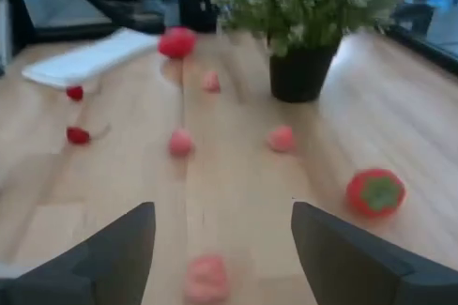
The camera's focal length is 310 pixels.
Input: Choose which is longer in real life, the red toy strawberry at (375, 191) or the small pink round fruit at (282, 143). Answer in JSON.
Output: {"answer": "red toy strawberry"}
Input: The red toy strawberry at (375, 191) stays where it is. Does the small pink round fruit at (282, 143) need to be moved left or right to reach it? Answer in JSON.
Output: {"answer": "right"}
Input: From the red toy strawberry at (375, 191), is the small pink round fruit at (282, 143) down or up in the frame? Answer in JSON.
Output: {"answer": "up"}
